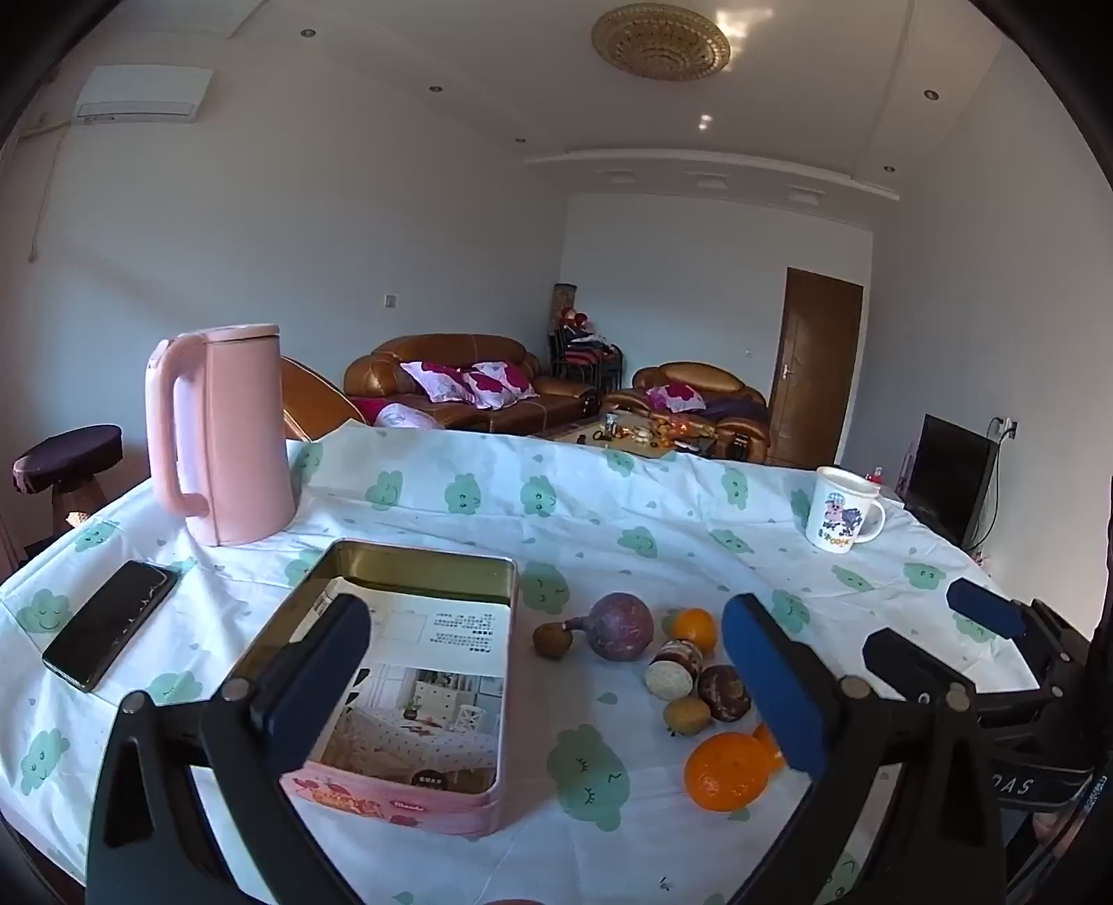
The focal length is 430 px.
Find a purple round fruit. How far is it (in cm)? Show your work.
Location: (616, 626)
Opposite edges: (593, 650), (636, 596)
Span in pixels = sqrt((636 - 593)^2 + (650 - 596)^2) = 69 px
Physical span: about 4.6 cm
Distance from the camera = focal length * physical span / span in pixels = 430 * 4.6 / 69 = 28.7 cm
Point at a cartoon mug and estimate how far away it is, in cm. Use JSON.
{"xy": [844, 498], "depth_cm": 44.6}
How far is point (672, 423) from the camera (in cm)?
242.6
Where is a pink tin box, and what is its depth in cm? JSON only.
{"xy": [411, 749], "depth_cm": 19.1}
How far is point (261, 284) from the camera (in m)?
1.849
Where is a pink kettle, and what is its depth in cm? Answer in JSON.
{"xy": [214, 384], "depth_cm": 29.6}
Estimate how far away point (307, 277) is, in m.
2.099
